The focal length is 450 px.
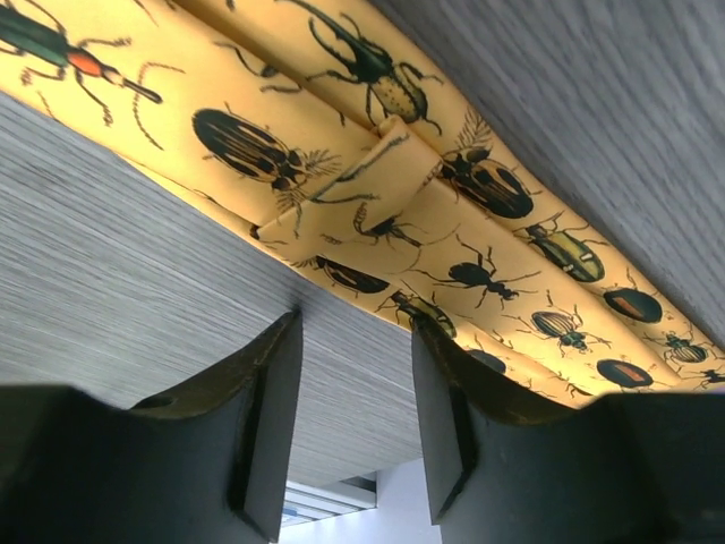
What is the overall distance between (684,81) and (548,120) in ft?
0.085

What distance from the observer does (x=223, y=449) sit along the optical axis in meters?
0.064

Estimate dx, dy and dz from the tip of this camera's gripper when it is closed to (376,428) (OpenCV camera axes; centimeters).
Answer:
(0.9, 6.4, 8.1)

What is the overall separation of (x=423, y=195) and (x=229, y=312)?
0.087 metres

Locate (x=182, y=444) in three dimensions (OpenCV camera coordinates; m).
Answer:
(-0.021, 0.020, 0.050)

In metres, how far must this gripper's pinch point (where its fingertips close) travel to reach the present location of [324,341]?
0.023

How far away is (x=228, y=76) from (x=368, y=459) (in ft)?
0.785

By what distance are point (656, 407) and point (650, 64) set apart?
7.9 centimetres

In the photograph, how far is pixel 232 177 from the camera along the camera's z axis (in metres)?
0.097

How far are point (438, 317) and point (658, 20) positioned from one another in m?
0.088

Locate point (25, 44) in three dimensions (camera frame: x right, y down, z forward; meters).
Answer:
(-0.059, -0.039, 0.077)

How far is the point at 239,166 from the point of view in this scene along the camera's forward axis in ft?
0.310

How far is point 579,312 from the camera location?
13.1cm

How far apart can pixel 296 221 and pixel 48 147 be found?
62mm

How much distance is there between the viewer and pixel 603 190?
0.108 meters

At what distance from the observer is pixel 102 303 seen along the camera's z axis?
5.98 inches

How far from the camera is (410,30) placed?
0.081 metres

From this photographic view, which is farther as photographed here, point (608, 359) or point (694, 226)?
point (608, 359)

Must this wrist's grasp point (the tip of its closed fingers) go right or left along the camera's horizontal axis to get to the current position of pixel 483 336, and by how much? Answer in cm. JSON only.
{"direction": "right", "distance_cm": 4.1}

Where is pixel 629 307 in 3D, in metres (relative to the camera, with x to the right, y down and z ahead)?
(0.080, 0.011, 0.133)

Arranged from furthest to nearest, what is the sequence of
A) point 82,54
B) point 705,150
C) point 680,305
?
point 680,305, point 705,150, point 82,54

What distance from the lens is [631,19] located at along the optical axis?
0.260ft

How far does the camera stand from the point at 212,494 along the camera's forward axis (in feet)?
0.208

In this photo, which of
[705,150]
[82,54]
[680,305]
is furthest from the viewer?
[680,305]

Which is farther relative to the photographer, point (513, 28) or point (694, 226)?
point (694, 226)

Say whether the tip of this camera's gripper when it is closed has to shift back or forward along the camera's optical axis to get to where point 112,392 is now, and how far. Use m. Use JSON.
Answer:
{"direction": "forward", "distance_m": 0.058}
